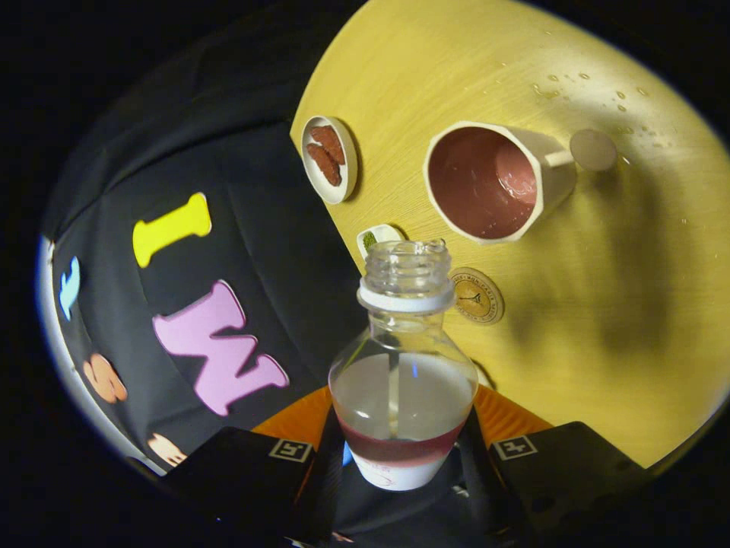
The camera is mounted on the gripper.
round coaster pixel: (477, 297)
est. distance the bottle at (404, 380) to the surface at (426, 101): 0.296 m
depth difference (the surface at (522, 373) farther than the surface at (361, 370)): 0.213 m
